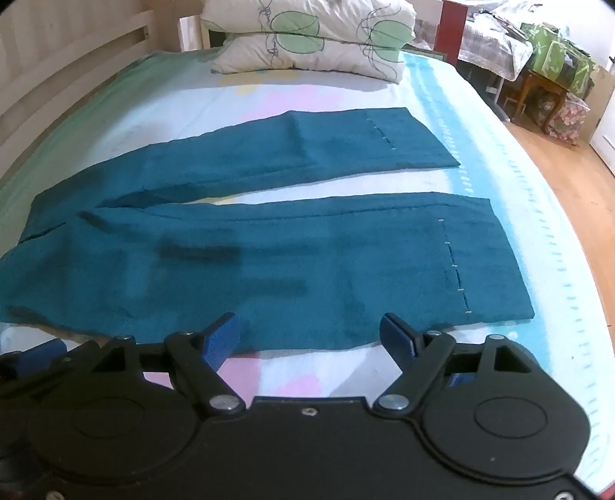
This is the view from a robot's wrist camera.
Between pixel column 366, row 197 and pixel column 418, row 123, the lens is nearest to pixel column 366, row 197.
Pixel column 313, row 14 lies at roughly 55.7 cm from the camera.
The distance of pixel column 113, row 289 from pixel column 366, row 197 is about 37.4 cm.
From the viewpoint of this photo, pixel column 308, row 221 is 38.1 cm away.
